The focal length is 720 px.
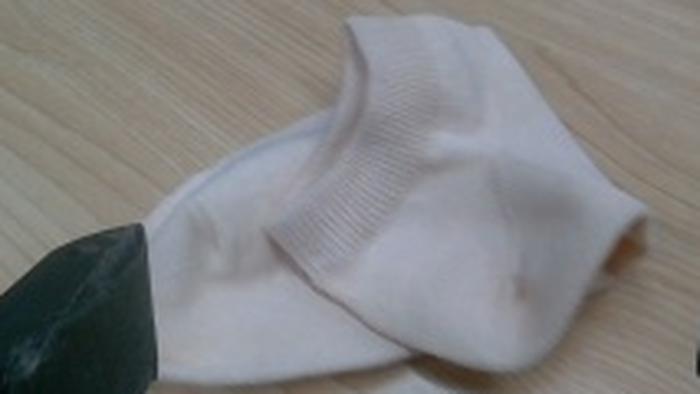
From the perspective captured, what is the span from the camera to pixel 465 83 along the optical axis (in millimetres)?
172

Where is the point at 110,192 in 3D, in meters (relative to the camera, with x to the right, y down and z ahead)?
(-0.064, -0.001, 0.193)

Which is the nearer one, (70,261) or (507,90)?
(70,261)

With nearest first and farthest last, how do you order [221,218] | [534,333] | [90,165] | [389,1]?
1. [534,333]
2. [221,218]
3. [90,165]
4. [389,1]

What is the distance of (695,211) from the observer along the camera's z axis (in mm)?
164

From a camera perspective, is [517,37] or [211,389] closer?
[211,389]

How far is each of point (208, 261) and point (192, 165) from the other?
1.37 inches

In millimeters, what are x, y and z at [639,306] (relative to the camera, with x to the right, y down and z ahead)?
(63, 24, 152)

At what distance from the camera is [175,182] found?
19.2 cm

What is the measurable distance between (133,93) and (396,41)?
0.084 m

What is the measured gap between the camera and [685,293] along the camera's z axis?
0.500ft

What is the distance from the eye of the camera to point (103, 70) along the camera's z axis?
0.222 metres

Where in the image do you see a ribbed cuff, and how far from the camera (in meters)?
[363,182], 0.169 meters

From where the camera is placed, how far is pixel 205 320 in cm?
16.5

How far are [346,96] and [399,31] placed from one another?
0.070 ft

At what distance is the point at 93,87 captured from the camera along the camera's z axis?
21.8 cm

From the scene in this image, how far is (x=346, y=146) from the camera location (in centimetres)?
17.1
